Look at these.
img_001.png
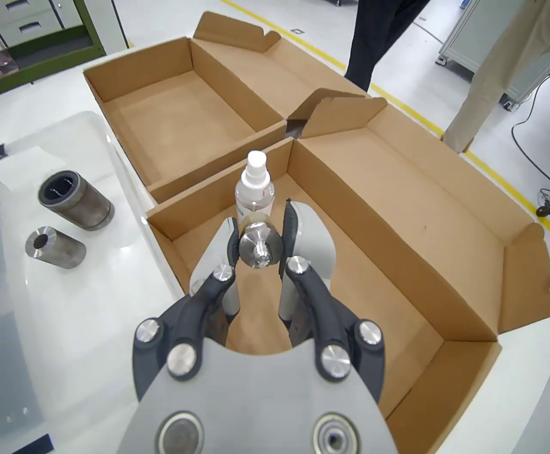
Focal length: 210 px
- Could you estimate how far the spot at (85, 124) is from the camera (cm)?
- ~24.7 centimeters
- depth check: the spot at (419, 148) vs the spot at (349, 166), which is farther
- the spot at (419, 148)
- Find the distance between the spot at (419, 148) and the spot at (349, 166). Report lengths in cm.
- ~17.8 centimeters
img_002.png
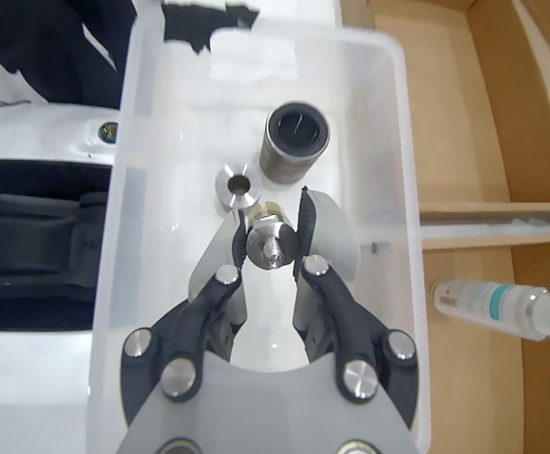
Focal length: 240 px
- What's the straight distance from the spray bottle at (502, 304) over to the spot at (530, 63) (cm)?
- ~28.3 centimeters
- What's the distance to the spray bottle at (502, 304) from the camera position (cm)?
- ~17.7 centimeters
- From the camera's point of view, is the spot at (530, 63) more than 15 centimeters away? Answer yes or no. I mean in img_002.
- yes
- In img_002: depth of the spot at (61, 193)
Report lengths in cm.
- ~54.8 centimeters
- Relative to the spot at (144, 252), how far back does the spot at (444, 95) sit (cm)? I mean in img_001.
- ~119.6 centimeters
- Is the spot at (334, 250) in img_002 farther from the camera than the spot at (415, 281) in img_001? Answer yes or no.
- no
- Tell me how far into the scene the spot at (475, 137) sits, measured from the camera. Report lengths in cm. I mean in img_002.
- ~27.8 centimeters
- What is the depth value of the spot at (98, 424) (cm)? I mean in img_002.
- ~12.4 centimeters
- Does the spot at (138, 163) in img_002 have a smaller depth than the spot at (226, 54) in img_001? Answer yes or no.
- yes
